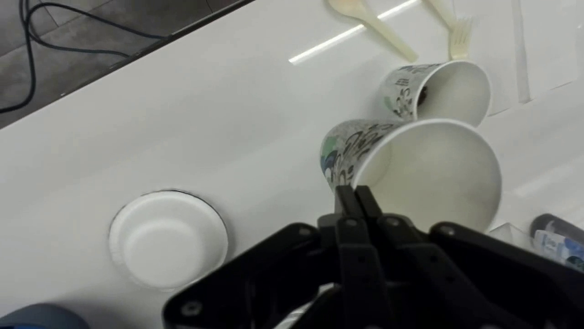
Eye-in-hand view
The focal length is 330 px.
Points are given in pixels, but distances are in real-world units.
Distance between pixel (410, 106) and pixel (513, 44) please
A rough figure will do.
23 centimeters
Find out if pixel (138, 19) is farther than 49 centimeters from the camera
Return a boolean.
true
Is pixel (410, 106) out past 60 centimeters from the camera? Return a boolean.
false
How far off is pixel (13, 206) from pixel (13, 187)? A rough figure will do.
3 centimeters
Pixel (535, 126) vs pixel (13, 187): is the first one farther from the camera? Return a boolean.
true
Find the real distance, not the image one, between pixel (535, 126) and pixel (233, 110). A rough figure will do.
46 centimeters
